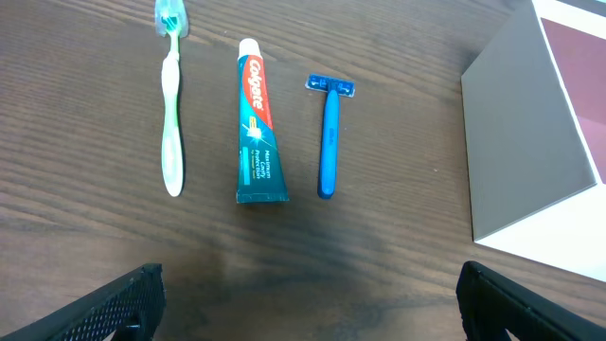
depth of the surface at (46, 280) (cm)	16
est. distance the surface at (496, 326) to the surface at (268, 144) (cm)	17
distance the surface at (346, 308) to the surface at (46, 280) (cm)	16
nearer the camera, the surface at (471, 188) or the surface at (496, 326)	surface at (496, 326)
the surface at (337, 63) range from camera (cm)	29
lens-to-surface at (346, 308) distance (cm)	18
